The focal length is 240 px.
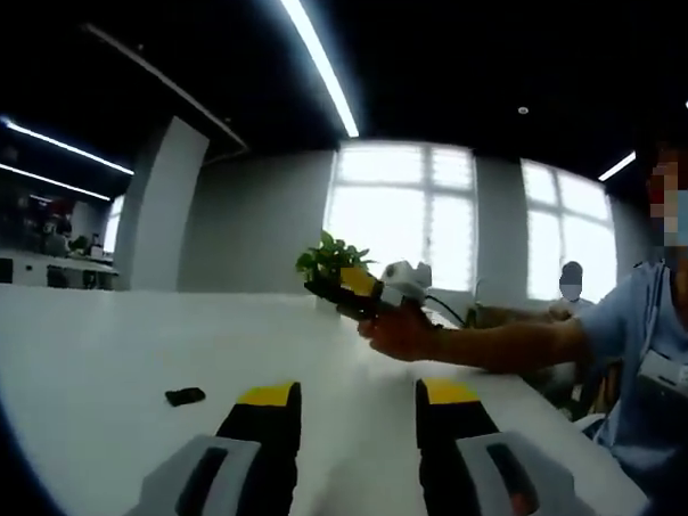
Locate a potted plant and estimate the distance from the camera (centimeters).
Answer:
(332, 259), 116.4 centimeters

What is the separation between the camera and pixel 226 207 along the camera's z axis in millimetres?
3211

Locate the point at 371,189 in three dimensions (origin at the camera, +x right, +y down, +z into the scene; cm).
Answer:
(33.0, -82.0, 280.2)

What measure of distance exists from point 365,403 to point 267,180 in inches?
129.83

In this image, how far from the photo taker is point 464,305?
2275 mm

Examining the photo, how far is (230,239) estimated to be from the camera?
3.092m

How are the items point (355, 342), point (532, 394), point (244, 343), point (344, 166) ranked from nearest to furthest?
point (532, 394) → point (244, 343) → point (355, 342) → point (344, 166)

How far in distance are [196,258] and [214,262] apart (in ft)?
1.455

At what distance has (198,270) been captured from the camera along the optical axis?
3178 millimetres

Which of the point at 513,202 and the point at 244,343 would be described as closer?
the point at 244,343

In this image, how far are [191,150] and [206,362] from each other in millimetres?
3382

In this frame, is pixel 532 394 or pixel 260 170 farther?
pixel 260 170

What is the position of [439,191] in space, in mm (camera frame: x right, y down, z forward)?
(1095, -777, 2577)

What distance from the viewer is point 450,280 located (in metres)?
2.403

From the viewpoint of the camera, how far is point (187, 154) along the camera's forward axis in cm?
251.8

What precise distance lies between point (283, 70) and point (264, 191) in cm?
164.3

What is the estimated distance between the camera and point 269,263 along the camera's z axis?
2.881 metres

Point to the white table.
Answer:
[79,361]

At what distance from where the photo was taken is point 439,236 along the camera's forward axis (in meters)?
2.510
